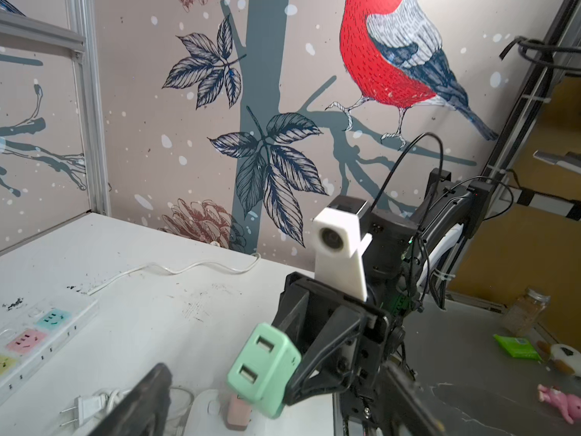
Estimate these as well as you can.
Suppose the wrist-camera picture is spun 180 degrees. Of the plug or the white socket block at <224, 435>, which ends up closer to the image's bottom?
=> The plug.
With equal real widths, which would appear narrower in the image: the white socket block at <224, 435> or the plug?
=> The white socket block.
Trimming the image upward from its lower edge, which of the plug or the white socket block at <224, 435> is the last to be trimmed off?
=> The plug.
